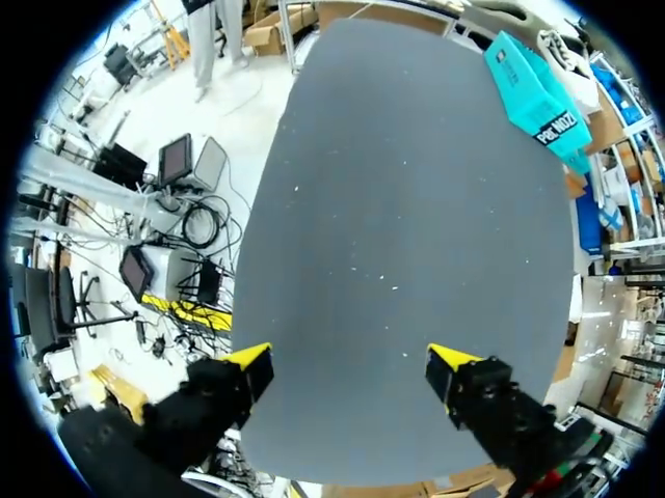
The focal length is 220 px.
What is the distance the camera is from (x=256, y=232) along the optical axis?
0.282 m

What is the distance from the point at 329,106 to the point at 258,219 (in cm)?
22.5

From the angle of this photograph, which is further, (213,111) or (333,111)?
(213,111)

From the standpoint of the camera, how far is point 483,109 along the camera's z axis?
31.3 cm

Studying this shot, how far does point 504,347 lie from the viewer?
0.288 metres

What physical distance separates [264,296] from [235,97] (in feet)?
5.100

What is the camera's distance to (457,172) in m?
0.299

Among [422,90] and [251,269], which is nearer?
[251,269]

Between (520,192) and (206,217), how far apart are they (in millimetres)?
1190

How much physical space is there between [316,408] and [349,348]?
0.113m

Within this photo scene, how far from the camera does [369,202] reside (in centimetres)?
28.9

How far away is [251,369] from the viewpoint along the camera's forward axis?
78 mm

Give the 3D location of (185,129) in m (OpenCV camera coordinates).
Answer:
(-1.162, -0.982, 1.019)

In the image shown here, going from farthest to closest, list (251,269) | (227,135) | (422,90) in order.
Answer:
1. (227,135)
2. (422,90)
3. (251,269)

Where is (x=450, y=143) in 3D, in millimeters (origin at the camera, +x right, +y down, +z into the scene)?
(179, -208, 301)

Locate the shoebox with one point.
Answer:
[535,87]

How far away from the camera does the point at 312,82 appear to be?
298mm

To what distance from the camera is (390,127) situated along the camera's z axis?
0.977ft
